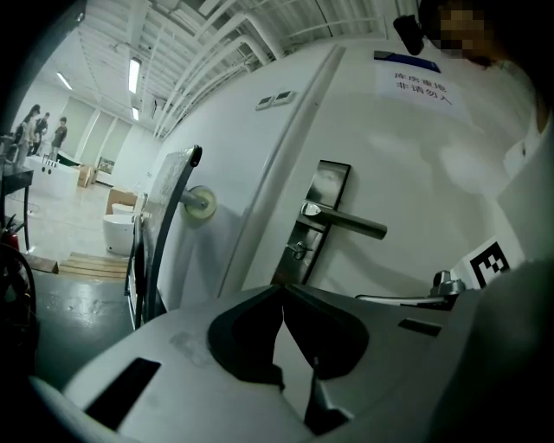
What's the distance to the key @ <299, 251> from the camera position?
0.248 metres.
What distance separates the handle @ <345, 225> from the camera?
0.177 metres.
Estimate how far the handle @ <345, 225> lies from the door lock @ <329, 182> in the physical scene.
0.109 metres.
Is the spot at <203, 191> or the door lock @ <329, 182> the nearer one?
The door lock @ <329, 182>.
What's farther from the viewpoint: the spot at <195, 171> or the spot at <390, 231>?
The spot at <195, 171>.
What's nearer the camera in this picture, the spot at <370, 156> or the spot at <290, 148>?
The spot at <370, 156>.
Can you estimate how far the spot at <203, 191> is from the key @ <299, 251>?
0.394 metres.
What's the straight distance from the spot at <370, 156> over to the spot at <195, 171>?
0.873 metres.
